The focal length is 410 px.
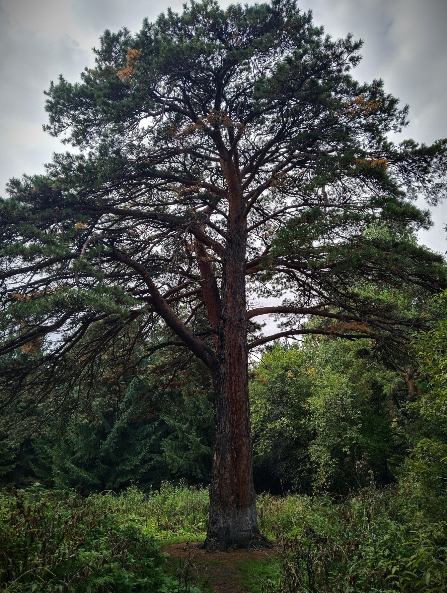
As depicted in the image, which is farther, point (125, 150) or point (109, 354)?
point (109, 354)

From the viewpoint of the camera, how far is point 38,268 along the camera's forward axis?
247 inches

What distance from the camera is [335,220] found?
689cm

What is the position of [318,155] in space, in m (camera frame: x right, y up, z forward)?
(1.83, 2.71, 7.98)

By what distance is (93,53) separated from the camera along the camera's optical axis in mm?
7996

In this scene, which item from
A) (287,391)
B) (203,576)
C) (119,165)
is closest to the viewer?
(203,576)

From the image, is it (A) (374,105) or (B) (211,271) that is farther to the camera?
(B) (211,271)

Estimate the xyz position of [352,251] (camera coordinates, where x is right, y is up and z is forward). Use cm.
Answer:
(211, 74, 670)

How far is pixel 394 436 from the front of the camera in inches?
766

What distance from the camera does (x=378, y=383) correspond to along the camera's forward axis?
2021 cm

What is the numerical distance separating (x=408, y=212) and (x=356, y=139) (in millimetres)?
2070

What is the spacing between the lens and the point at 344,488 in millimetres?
18982

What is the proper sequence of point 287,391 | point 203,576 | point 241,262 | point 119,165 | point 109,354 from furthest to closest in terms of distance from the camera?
1. point 287,391
2. point 109,354
3. point 241,262
4. point 119,165
5. point 203,576

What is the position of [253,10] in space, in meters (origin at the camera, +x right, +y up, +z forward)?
(0.55, 5.22, 7.62)

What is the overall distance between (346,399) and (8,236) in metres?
15.3

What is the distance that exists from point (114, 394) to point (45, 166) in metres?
5.50

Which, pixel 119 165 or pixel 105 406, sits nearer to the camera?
pixel 119 165

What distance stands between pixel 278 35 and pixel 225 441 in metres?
7.62

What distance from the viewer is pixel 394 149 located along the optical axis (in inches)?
304

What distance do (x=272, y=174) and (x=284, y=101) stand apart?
143 centimetres

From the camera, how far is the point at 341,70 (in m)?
7.72

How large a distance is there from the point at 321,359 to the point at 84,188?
740 inches

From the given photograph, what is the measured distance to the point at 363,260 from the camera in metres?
6.97
